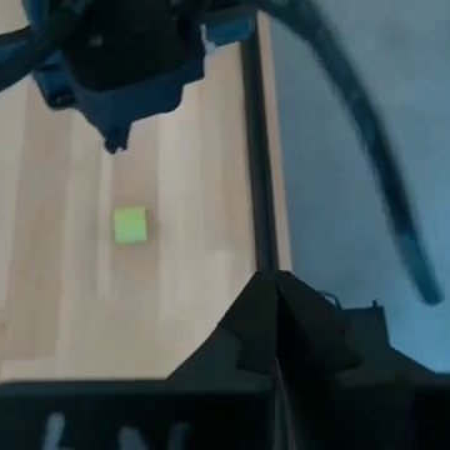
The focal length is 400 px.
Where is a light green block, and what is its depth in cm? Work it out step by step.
Pixel: (128, 216)
Edges: (130, 208), (130, 243)
Size in the image = 243 - 208 = 35 px
Actual size ≈ 3.6 cm
Distance from the camera = focal length × actual size / size in the image = 400 × 3.6 / 35 = 41.1 cm
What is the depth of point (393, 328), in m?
1.28
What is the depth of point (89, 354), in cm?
37.7
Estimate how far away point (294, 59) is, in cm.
147.2
